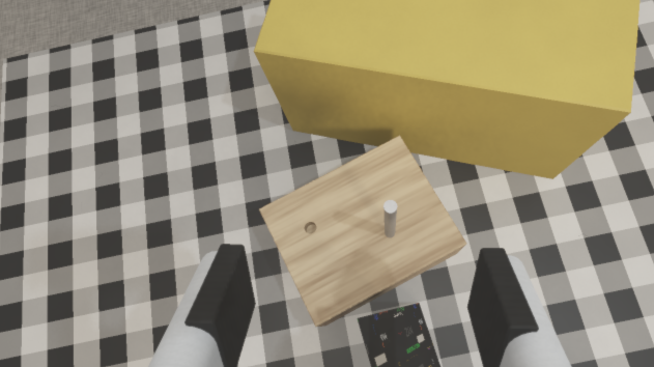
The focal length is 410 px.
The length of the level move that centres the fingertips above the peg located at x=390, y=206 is 3.2 centimetres.
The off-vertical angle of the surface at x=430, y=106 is 0°.
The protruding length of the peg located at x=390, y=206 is 4.9 centimetres.
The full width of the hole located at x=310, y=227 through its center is 0.6 centimetres.
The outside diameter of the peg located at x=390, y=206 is 0.5 centimetres.
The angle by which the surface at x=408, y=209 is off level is 0°.
